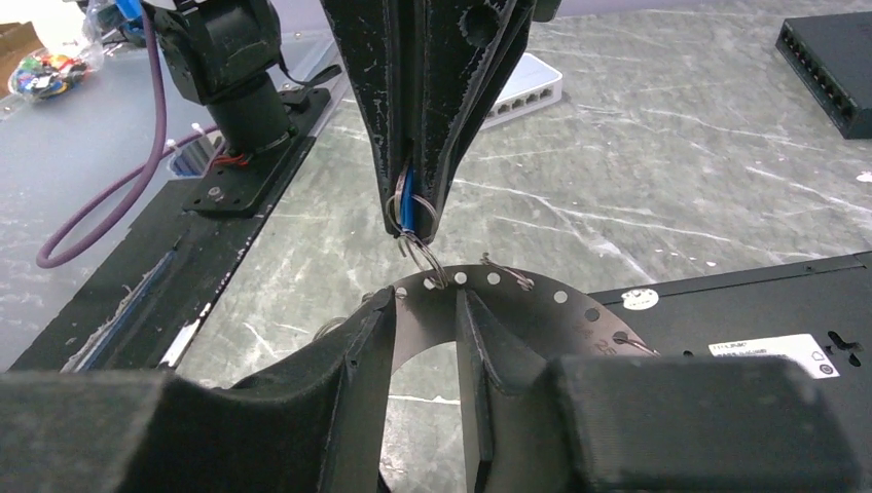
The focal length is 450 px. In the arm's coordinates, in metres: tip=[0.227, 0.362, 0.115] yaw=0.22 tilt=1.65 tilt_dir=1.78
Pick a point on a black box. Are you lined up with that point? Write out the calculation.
Black box: pixel (825, 43)
Where the gripper would land if lowered vertically: (430, 311)
Error right in the picture ≈ 0.315 m
Error up in the picture ≈ 0.288 m
Picture right, in the arm's axes = (cos(yaw), sin(yaw)) = (cos(0.22), sin(0.22)) = (0.976, 0.218)
Picture up, in the arm's axes = (-sin(yaw), cos(yaw)) = (-0.218, 0.976)
Move = error right * picture right + error up * picture up = 0.315 * (0.976, 0.218) + 0.288 * (-0.218, 0.976) = (0.245, 0.350) m
Goal = tip + move = (0.227, 0.362) + (0.245, 0.350) = (0.472, 0.712) m
Length of the move = sqrt(0.245^2 + 0.350^2) = 0.427 m
Lined up (within 0.02 m)? 0.427 >= 0.02, so no
